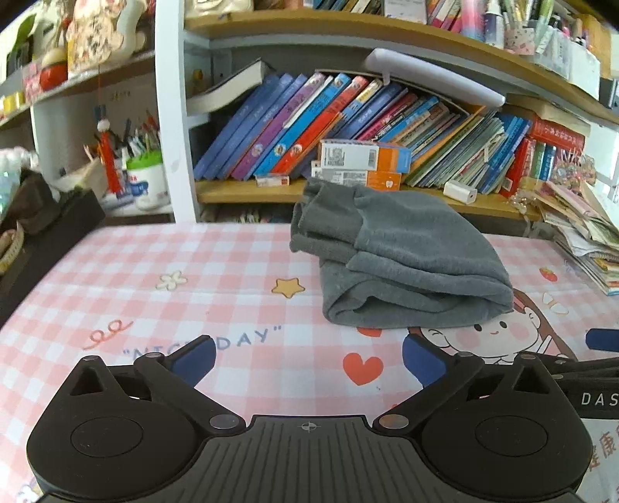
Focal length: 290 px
Give a pixel on a grey garment, and its distance along the optical axis in inches.
(x=399, y=259), 9.6 inches
How far away from the viewer does the pink checked table cover located at (x=186, y=271) sit? Tell me briefly.
Estimated at 13.1 inches.
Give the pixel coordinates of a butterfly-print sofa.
I don't see any butterfly-print sofa in this image.
